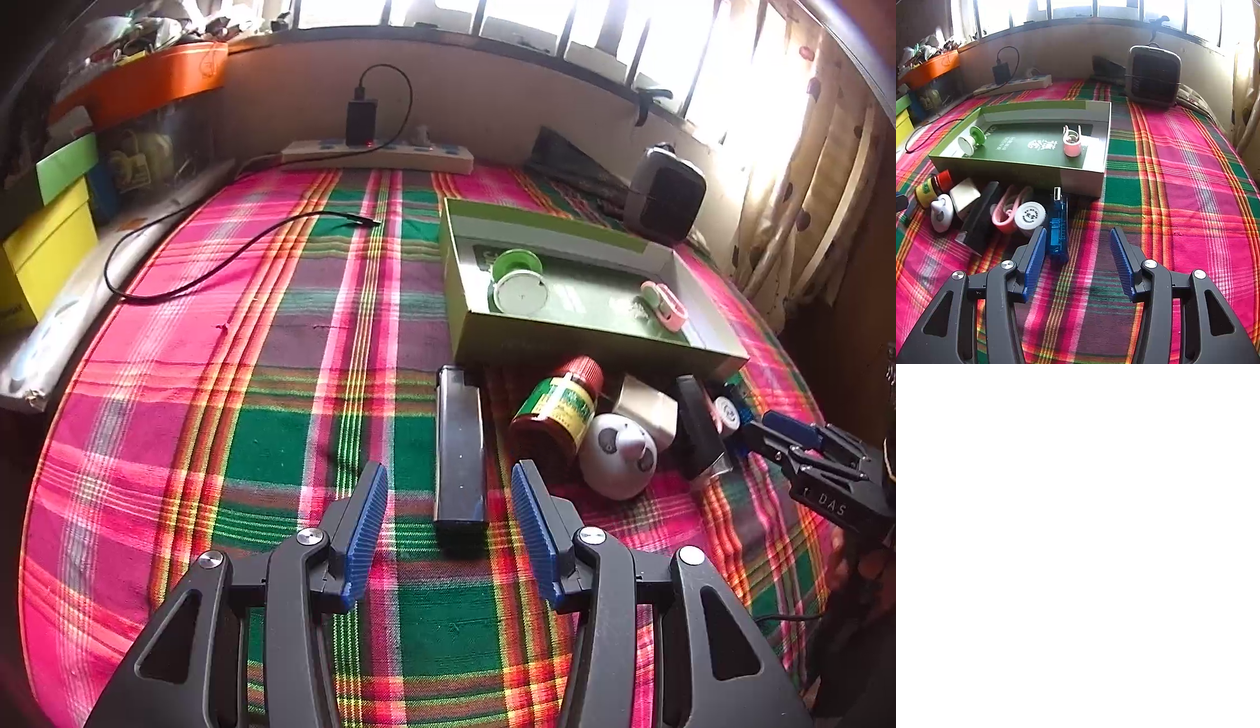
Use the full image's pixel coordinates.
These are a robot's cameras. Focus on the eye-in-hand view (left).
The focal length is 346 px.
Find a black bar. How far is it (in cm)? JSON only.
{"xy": [459, 448], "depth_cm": 14.2}
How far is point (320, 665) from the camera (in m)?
0.04
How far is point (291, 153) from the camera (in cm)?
33.7
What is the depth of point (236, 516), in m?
0.11
